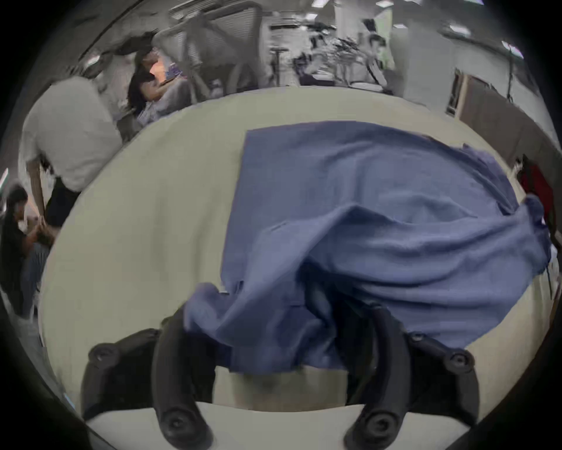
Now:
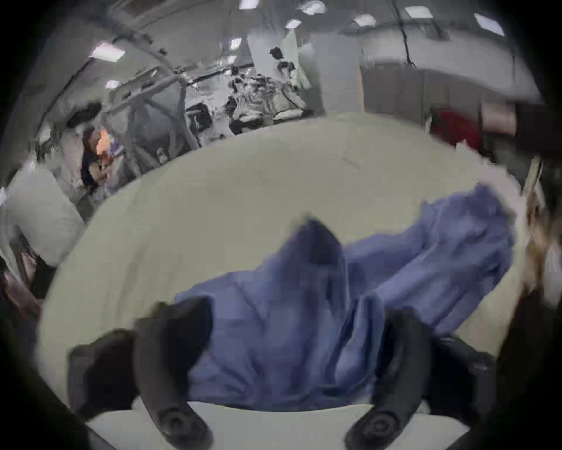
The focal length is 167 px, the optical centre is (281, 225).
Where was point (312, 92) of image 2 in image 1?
[396, 75]
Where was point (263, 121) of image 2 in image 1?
[337, 85]
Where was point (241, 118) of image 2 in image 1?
[313, 74]
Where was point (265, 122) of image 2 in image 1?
[339, 86]
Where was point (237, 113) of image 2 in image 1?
[310, 69]
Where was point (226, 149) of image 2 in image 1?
[332, 99]
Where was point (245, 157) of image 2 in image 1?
[369, 117]
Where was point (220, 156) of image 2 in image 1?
[329, 103]
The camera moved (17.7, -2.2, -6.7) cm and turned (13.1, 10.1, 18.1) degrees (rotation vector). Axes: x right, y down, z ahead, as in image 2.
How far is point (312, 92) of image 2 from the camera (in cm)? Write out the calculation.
Same point in image 1: (396, 75)
Lens distortion: too large to triangulate
Depth by eye ≈ 251.3 cm
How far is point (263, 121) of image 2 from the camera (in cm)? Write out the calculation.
Same point in image 1: (337, 85)
Lens distortion: too large to triangulate
Depth by eye ≈ 310.6 cm
